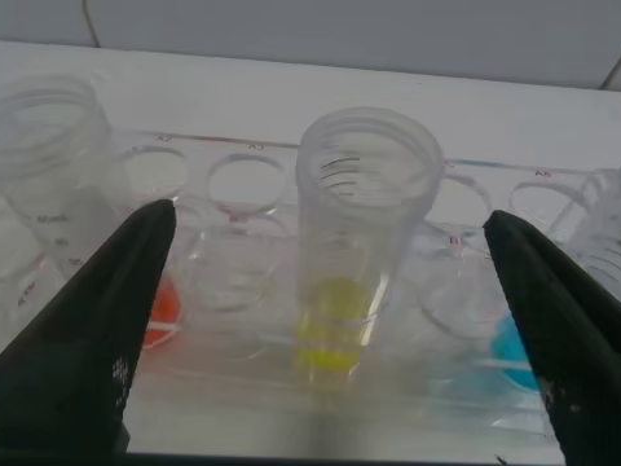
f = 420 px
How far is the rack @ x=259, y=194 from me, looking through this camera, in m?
0.245m
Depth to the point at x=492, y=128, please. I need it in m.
0.292m
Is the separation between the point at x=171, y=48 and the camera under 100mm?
nope
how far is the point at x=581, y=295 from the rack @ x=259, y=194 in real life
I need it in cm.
18.2cm
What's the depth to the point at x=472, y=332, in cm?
19.0cm
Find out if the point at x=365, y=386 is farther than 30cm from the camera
nope
